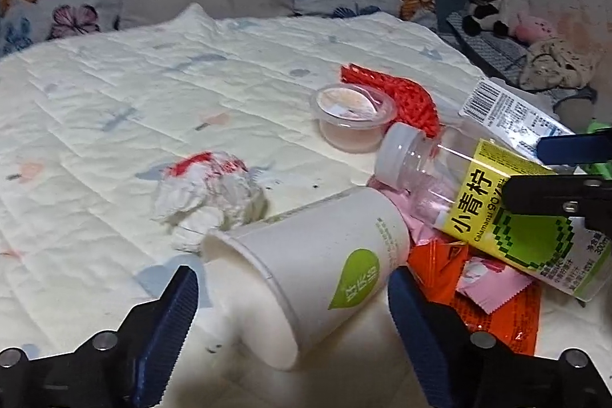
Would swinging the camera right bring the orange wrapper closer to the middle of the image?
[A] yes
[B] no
[A] yes

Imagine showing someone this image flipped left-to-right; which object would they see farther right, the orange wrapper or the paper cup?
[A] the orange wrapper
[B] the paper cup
[B] the paper cup

